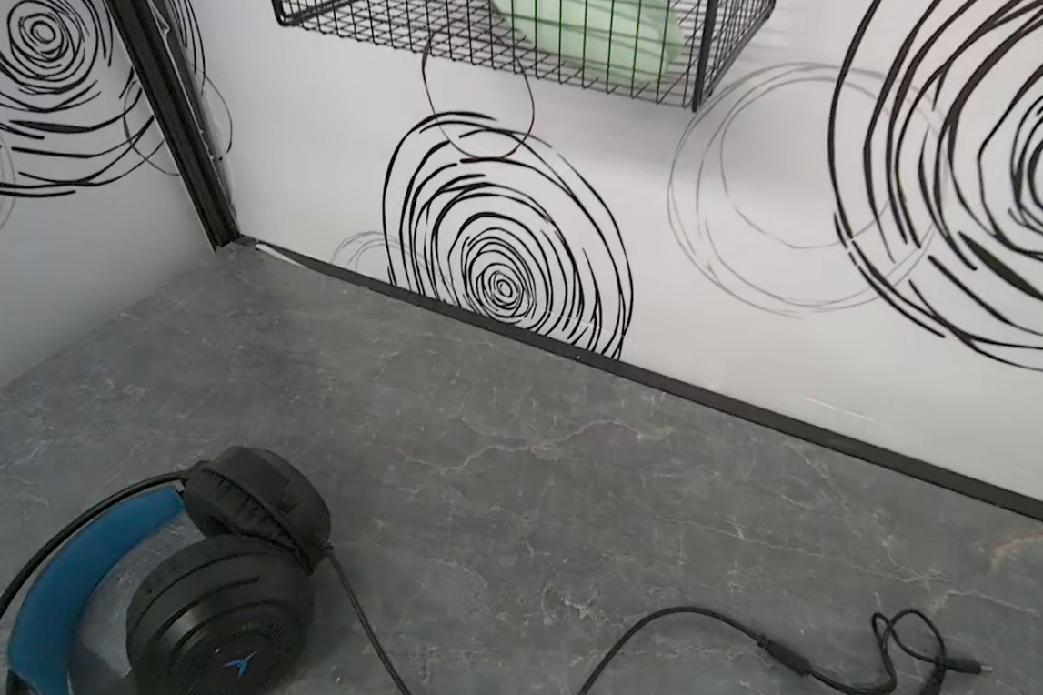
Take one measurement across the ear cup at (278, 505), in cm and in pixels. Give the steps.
True size: about 9.7 cm
Opposite edges: (186, 475), (329, 523)
Size in pixels = sqrt((329 - 186)^2 + (523 - 475)^2) = 151 px
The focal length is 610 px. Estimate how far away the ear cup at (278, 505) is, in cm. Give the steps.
Distance from the camera = focal length * true size / size in pixels = 610 * 9.7 / 151 = 39.2 cm
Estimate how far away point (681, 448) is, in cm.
53.2
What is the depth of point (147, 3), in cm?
67.7
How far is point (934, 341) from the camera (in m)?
0.483
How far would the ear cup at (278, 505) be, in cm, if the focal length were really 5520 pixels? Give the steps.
Distance from the camera = focal length * true size / size in pixels = 5520 * 9.7 / 151 = 354.6 cm
